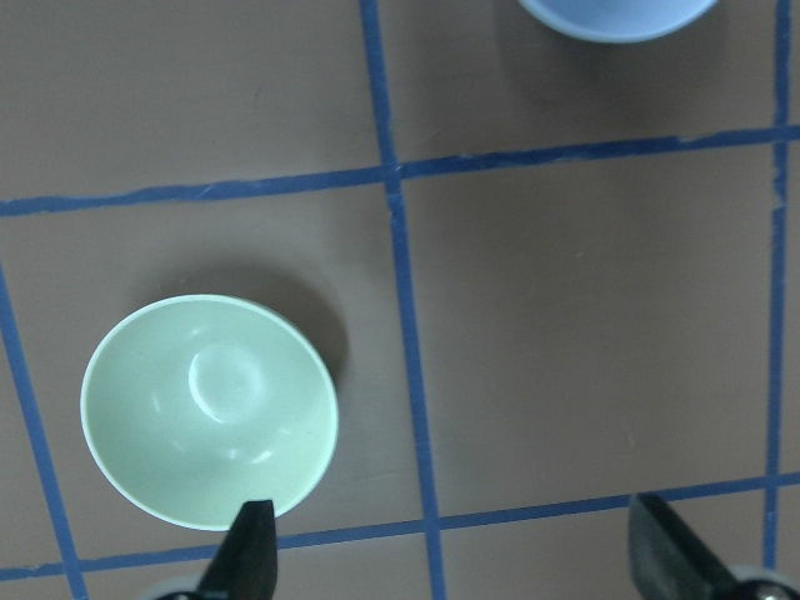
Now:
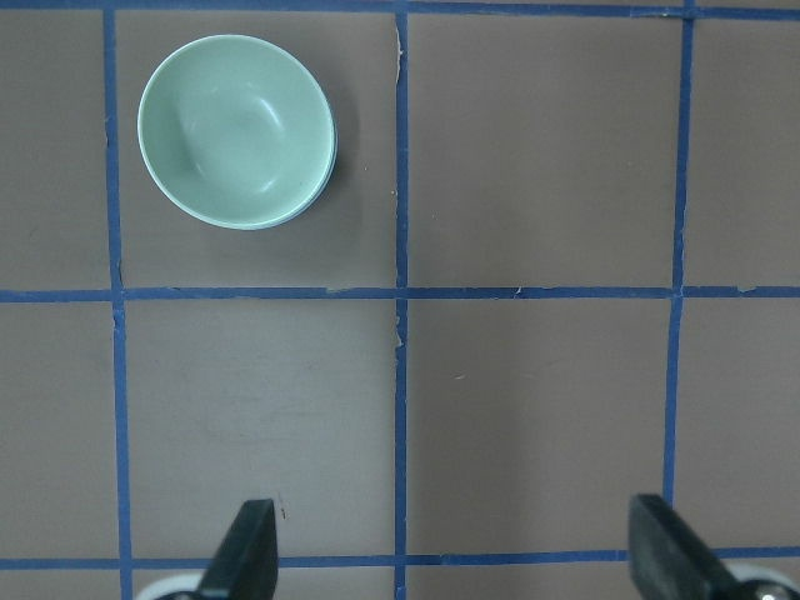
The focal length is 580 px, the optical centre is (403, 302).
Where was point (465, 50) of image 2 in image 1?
out of view
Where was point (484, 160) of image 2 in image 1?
out of view
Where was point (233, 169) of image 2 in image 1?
out of view
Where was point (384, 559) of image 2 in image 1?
[743, 484]
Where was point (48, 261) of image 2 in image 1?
[287, 134]
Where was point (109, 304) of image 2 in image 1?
[381, 187]
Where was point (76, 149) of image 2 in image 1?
out of view
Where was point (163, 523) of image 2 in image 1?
[467, 471]
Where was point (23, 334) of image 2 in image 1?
[262, 243]
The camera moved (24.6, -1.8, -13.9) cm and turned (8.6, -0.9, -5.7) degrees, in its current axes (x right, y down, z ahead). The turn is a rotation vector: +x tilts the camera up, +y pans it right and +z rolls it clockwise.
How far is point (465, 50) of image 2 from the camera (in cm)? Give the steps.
Match in image 1: out of view, so can't triangulate
Depth ≈ 48.9 cm
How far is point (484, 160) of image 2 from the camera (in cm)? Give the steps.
Match in image 1: out of view, so can't triangulate
Depth ≈ 49.6 cm
